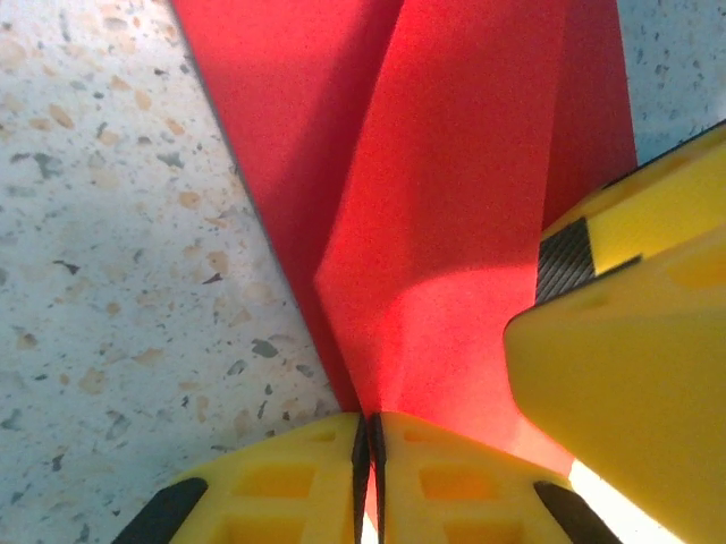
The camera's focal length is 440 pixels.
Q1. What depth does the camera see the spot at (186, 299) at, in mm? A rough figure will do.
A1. 75

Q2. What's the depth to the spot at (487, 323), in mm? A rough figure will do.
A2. 96

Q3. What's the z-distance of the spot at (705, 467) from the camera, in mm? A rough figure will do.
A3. 44

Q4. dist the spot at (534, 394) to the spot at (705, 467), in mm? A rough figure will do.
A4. 21

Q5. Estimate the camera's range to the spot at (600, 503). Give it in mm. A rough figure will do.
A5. 132

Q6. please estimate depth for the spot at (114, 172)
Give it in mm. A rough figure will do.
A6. 68

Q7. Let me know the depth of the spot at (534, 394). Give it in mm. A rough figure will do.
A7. 63

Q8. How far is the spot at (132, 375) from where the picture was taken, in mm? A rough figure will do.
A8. 74

